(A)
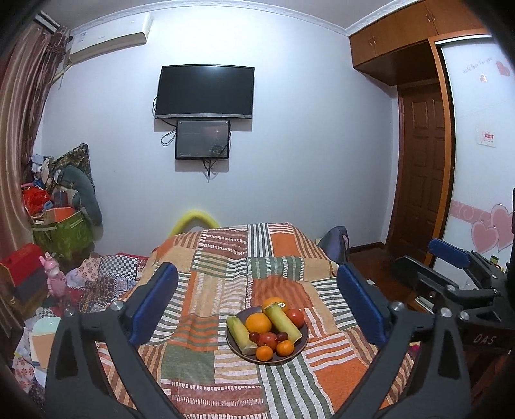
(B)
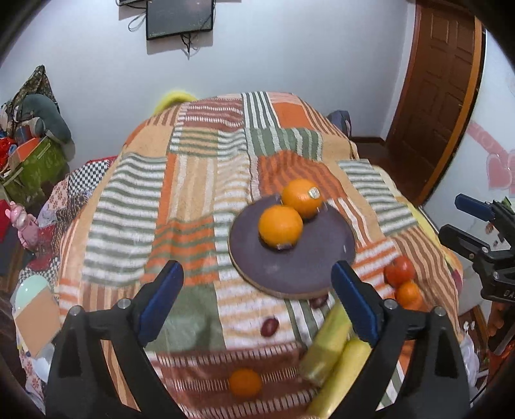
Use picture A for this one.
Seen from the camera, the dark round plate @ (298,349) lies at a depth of 0.34 metres.
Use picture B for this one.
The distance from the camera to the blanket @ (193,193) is 0.37 metres.
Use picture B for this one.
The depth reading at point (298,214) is 0.28 metres.
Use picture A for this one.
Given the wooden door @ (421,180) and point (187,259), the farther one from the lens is the wooden door @ (421,180).
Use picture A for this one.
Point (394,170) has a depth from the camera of 1.88 metres.
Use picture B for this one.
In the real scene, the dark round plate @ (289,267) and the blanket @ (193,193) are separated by 0.23 metres, point to point.
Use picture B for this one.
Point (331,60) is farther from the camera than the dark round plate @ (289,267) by 0.88 metres.
